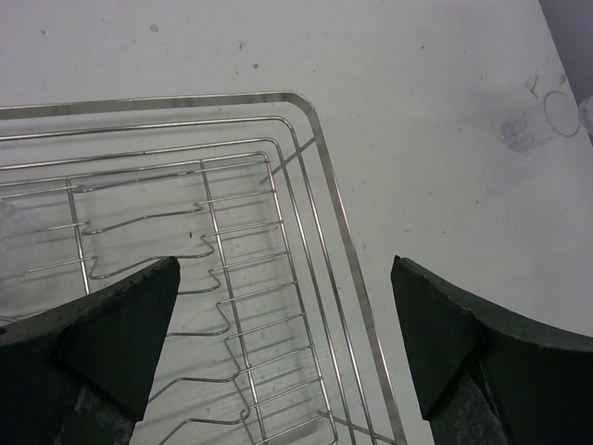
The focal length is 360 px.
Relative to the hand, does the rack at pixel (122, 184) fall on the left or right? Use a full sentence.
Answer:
To line up with the rack at pixel (122, 184), the gripper must shift left.
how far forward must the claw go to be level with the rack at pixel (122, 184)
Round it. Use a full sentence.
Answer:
In the pointing direction, the distance still to close between the jaws and the rack at pixel (122, 184) is 0.17 m.
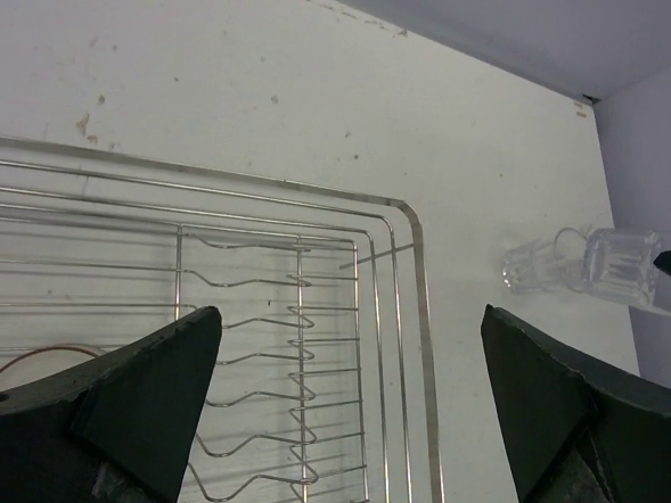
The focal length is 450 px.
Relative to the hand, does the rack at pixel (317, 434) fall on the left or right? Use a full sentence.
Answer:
To line up with the rack at pixel (317, 434), the gripper must shift left.
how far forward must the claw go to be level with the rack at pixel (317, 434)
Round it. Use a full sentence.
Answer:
In the pointing direction, the distance still to close between the jaws and the rack at pixel (317, 434) is 0.08 m.
